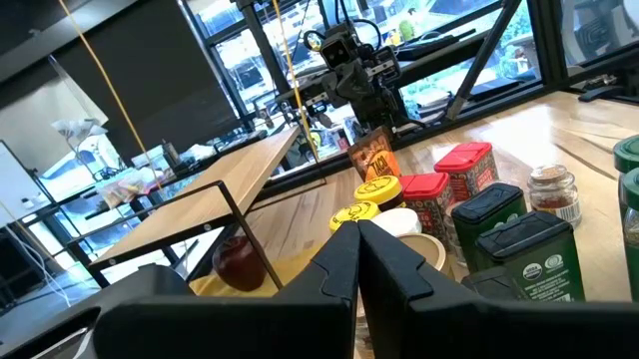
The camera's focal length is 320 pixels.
Compute the norm of the vector from the jar at <551, 180> to the yellow lid at <380, 189>. (Unit: cm)
Approximately 16.2 cm.

